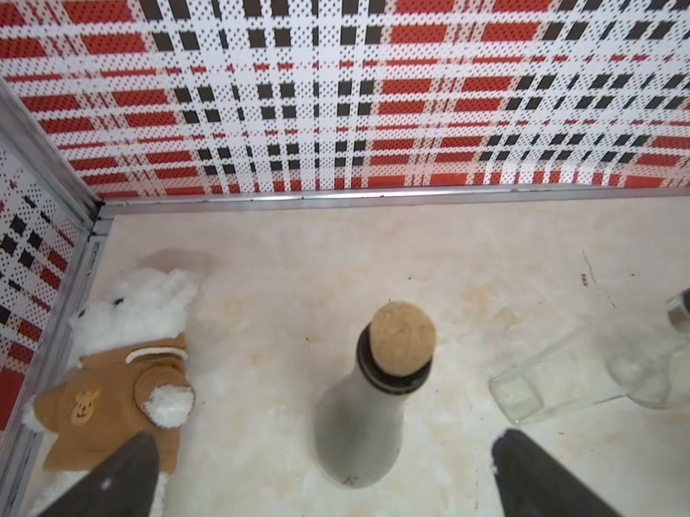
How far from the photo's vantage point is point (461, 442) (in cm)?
42.1

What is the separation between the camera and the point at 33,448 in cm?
39.0

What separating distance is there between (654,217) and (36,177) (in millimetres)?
982

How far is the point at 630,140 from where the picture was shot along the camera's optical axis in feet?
2.001

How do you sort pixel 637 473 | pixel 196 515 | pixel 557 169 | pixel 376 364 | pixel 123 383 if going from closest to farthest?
pixel 376 364
pixel 123 383
pixel 196 515
pixel 637 473
pixel 557 169

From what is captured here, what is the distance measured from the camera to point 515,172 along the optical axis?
65.5 centimetres

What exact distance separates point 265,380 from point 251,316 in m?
0.086

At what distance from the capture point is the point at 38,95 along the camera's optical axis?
1.389ft

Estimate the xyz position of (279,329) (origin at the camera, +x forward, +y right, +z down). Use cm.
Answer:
(47.4, -9.1, 9.1)

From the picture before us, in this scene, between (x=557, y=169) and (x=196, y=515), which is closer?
(x=196, y=515)

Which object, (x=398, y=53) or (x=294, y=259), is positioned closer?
(x=398, y=53)

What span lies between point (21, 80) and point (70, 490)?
21.39 inches

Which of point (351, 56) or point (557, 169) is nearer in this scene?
point (351, 56)

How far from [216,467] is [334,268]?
0.282 metres

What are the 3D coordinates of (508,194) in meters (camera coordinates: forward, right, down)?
(0.631, 0.287, -0.106)

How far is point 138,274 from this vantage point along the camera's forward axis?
1.336ft

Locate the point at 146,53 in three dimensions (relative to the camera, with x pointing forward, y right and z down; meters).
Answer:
(0.402, -0.240, -0.231)

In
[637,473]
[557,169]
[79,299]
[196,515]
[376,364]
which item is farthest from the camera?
[557,169]

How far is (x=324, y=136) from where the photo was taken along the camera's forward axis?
546 mm

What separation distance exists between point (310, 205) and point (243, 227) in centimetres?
11.9

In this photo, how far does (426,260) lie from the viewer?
0.545 metres

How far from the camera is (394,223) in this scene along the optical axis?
57.6 centimetres

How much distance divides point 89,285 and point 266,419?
1.124 feet
